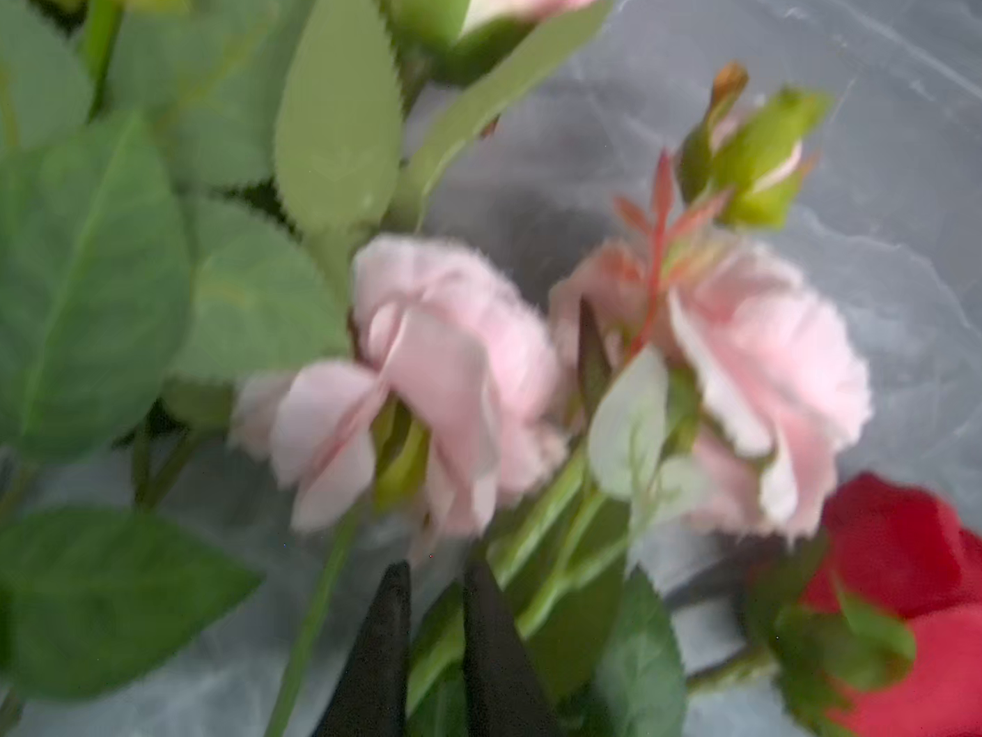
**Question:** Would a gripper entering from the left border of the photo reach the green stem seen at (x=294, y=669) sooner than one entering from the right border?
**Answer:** Yes

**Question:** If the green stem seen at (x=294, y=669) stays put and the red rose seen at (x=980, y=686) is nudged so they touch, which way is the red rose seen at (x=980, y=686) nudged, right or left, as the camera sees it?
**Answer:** Left

